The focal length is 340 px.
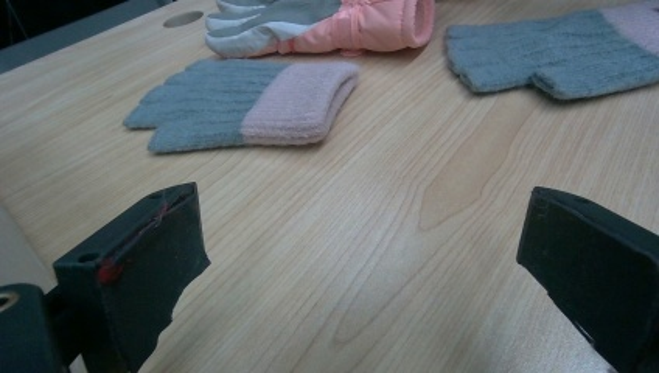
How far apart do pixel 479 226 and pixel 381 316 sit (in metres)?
0.06

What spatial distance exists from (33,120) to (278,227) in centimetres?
26.0

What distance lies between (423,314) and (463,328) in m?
0.01

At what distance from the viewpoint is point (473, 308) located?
12.0 centimetres

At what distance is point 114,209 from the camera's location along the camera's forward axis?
0.606ft

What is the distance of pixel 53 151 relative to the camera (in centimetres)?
23.7

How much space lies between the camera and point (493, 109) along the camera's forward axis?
0.649ft

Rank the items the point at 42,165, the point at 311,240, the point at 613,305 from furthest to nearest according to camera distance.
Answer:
the point at 42,165, the point at 311,240, the point at 613,305

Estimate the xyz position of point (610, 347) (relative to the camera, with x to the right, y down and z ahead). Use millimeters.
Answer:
(55, 32, 66)

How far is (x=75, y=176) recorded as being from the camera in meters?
0.21

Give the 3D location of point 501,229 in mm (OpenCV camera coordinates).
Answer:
(72, 18, 141)

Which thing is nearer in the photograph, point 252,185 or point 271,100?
point 252,185

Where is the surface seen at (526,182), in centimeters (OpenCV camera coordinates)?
(9.2, -0.2, 15.7)

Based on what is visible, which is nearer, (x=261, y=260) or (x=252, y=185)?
(x=261, y=260)

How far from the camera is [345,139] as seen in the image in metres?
0.20

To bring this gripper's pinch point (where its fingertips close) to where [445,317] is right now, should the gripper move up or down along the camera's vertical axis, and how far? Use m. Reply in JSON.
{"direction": "down", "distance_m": 0.039}

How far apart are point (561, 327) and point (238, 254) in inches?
4.97

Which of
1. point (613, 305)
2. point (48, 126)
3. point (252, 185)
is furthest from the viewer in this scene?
point (48, 126)

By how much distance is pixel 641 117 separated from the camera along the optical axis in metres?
0.18

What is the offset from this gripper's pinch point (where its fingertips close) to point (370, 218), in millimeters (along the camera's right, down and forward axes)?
(9, 7, 42)

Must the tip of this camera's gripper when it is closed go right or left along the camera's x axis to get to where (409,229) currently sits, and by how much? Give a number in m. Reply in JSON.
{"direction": "right", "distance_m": 0.025}

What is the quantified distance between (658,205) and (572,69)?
0.329 ft

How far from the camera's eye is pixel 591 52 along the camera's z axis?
0.21 m

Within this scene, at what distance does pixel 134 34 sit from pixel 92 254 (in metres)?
0.42

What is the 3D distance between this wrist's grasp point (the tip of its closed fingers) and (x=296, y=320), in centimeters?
5.0

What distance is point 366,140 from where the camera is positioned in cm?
19.5

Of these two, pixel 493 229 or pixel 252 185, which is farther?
pixel 252 185
